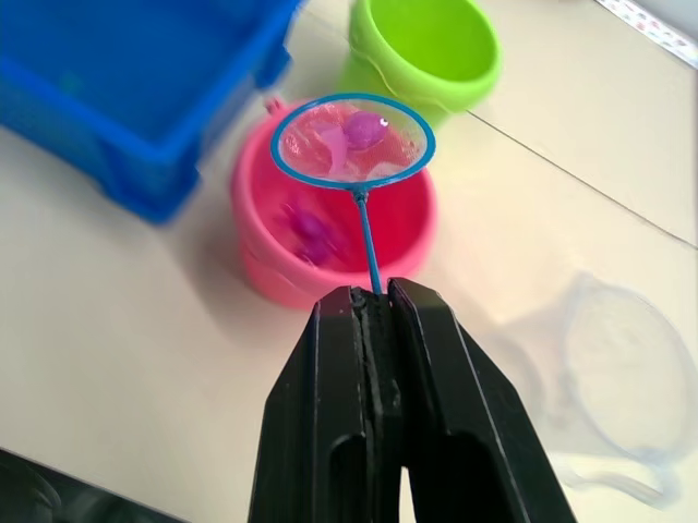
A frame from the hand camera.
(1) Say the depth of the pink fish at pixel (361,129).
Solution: About 19.9 cm
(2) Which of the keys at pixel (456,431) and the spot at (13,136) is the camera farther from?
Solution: No keys visible
